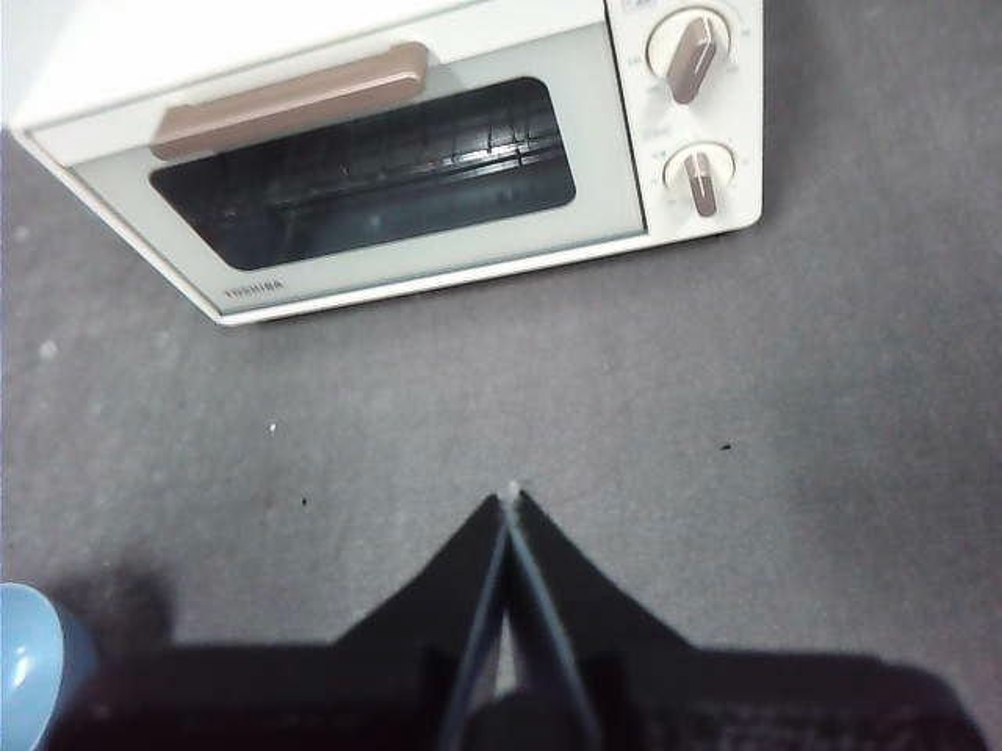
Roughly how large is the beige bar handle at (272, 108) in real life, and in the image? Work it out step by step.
Actual span ≈ 13.0 cm
Edge pixels: (152, 142), (426, 66)
Span in pixels = √((426 - 152)² + (142 - 66)²) = 284 px
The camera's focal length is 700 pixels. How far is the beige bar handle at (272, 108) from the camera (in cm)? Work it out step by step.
Depth = focal length × actual span / span in pixels = 700 × 13.0 / 284 = 32.0 cm
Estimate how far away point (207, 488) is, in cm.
45.0
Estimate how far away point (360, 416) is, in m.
0.449
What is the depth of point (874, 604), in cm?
32.0
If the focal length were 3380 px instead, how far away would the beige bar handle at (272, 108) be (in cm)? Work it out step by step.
Depth = focal length × actual span / span in pixels = 3380 × 13.0 / 284 = 154.7 cm
